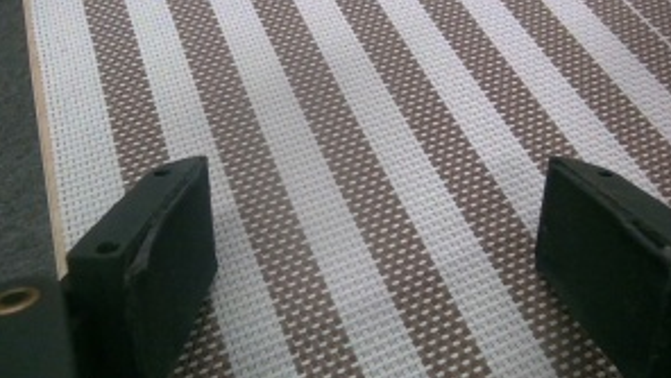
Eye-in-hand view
Please report the distance between the lens and the surface at (481, 173). I need it in millimeters. ~117 mm.
the depth at the placemat @ (359, 114), in millimeters? ~124 mm.
Looking at this photo, is the surface at (248, 297) or the surface at (164, 23) farther from where the picture was taken? The surface at (164, 23).
At what distance from the camera does the surface at (94, 293) appear, in millimeters? ~62 mm.
Checking: how far is the surface at (481, 173) from the placemat @ (359, 114), in millimeters? ~33 mm.
Give the 3D distance separating the surface at (635, 93) and the surface at (164, 23). I need it in millimeters. ~130 mm.
I want to know how far the surface at (635, 93) is from the camera. I need it in millimeters. ~128 mm.
In this picture, how far from the camera is the surface at (252, 75), in millimeters? ~128 mm.
